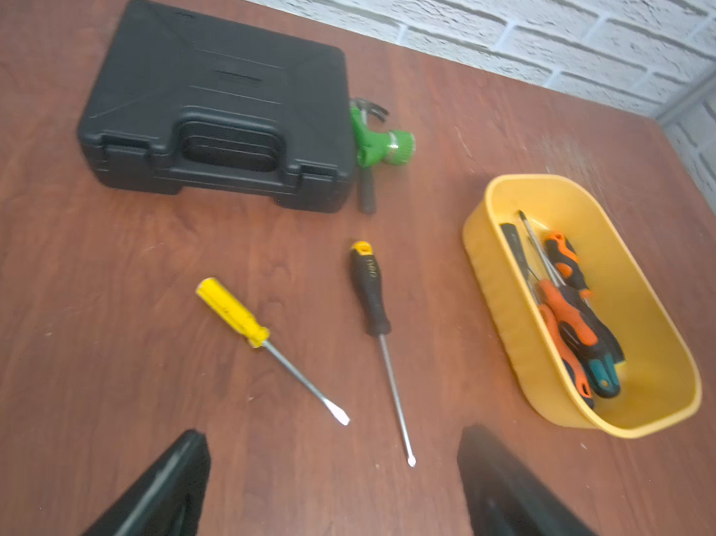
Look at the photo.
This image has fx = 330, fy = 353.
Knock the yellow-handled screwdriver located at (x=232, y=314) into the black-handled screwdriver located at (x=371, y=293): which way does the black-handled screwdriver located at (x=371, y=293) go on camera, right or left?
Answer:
right
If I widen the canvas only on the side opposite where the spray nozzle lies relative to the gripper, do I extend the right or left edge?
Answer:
left
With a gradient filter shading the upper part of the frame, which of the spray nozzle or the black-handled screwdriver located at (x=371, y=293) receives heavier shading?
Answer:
the spray nozzle
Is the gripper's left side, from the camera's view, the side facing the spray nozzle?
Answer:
no
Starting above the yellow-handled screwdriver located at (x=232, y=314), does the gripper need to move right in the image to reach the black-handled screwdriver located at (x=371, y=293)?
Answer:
yes
